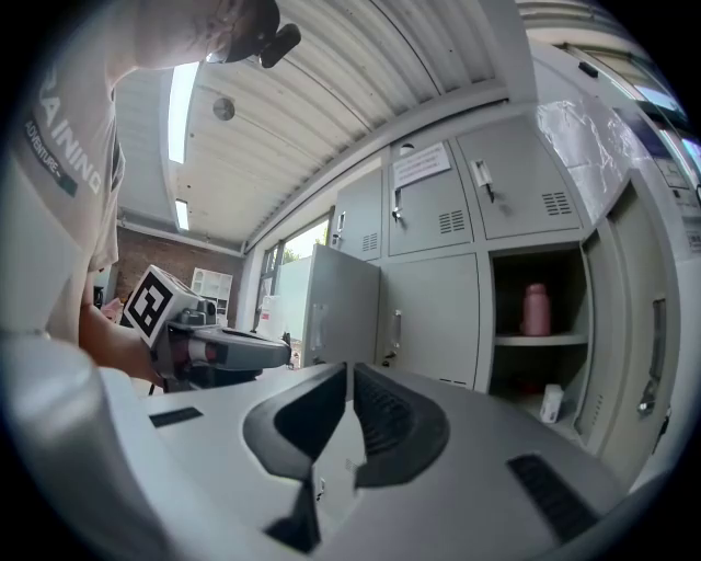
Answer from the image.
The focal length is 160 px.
In the comparison between the surface at (461, 320) and the surface at (454, 212), the closer to the camera is the surface at (461, 320).
The range offset of the surface at (290, 267) beyond the surface at (354, 178) is 1.16 meters.
The distance separating the surface at (290, 267) and the surface at (395, 386) is roughly 2.92 meters.
Going straight from the surface at (461, 320) to the surface at (454, 212) covers 0.30 meters.
Comparing the surface at (360, 173) with the surface at (213, 250), the object at greater depth is the surface at (213, 250).
Measured in 3D, the distance from the surface at (354, 178) to the surface at (360, 173) is 0.09 meters.
